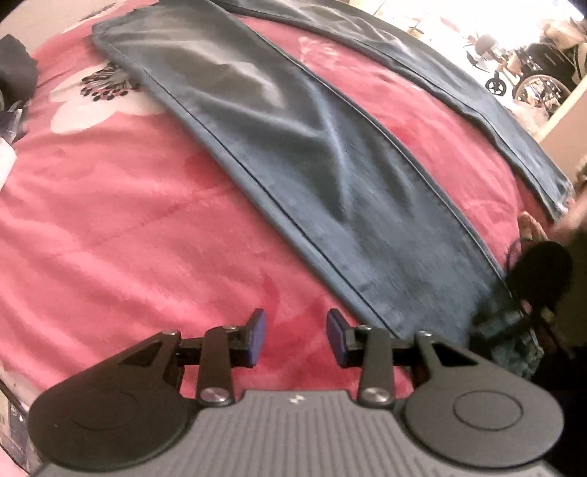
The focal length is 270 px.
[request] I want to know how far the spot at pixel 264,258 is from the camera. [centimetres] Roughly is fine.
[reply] 18 cm
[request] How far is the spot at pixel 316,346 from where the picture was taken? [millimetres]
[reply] 164 mm
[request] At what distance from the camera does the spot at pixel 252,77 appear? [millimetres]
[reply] 245 mm
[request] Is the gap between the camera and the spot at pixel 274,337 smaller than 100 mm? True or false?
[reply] false
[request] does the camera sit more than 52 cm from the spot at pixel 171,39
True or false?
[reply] false
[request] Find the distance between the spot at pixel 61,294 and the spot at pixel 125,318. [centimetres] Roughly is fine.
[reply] 6 cm
